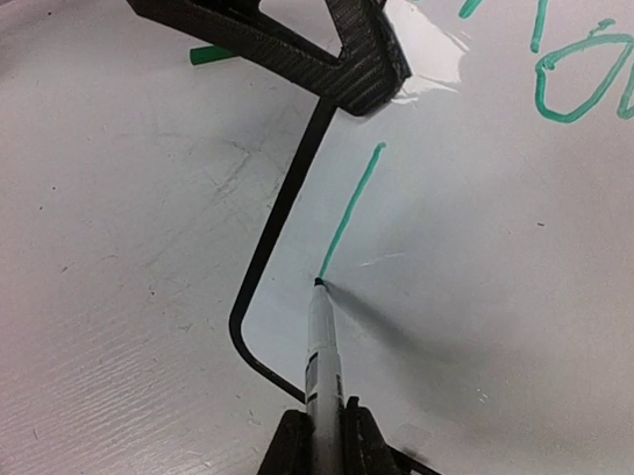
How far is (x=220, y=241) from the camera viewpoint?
222 mm

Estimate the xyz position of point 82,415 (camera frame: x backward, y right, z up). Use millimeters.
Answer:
(-165, -118, -90)

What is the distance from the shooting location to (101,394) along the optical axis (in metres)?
0.173

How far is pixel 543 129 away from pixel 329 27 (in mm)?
299

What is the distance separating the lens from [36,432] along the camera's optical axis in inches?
6.12

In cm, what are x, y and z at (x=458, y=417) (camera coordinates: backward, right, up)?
(-13.3, 5.2, -6.7)

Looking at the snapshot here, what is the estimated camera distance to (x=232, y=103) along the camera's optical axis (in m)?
0.271

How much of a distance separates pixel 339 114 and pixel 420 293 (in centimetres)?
6.0

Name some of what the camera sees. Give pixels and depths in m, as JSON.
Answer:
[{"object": "white marker", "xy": [320, 351], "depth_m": 0.104}, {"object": "straight green stroke", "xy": [349, 212], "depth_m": 0.121}]

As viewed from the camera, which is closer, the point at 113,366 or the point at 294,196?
the point at 294,196

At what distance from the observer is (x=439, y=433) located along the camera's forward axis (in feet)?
0.458

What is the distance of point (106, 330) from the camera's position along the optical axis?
0.188m

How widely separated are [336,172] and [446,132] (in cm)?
3.5

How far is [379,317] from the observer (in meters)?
0.131

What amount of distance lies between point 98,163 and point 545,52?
25.2 centimetres

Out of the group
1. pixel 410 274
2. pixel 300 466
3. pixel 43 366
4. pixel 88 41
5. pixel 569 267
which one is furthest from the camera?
pixel 88 41

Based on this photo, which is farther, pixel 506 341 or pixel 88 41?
pixel 88 41

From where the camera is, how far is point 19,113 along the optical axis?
0.805 ft
